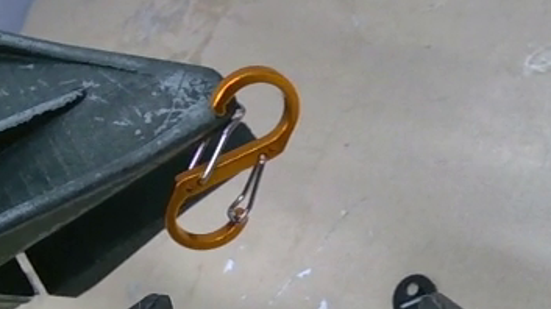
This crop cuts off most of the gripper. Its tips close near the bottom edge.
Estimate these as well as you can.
Q: Would the hand remain short of the orange clip following a 5 cm forward move along its axis? True or false?
A: False
